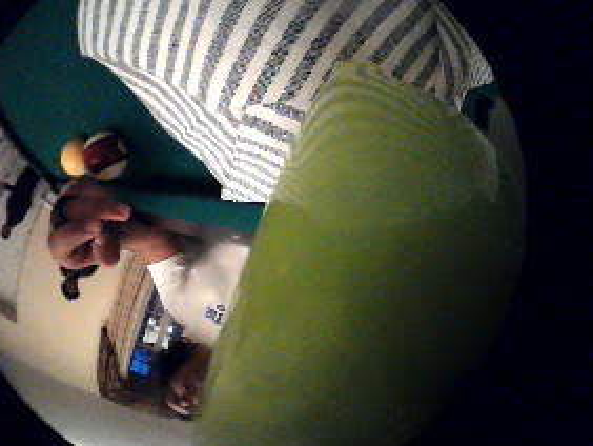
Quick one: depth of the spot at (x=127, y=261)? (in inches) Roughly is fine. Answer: Depth: 58 inches.
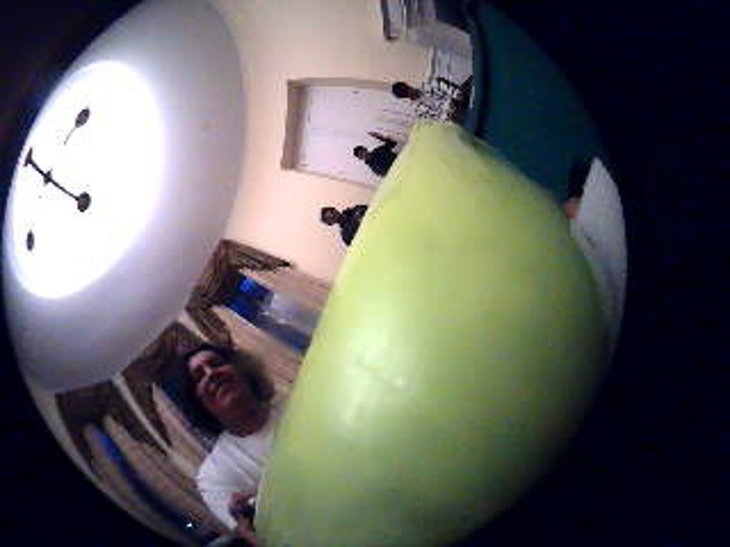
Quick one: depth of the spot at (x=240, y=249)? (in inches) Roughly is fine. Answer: Depth: 116 inches.
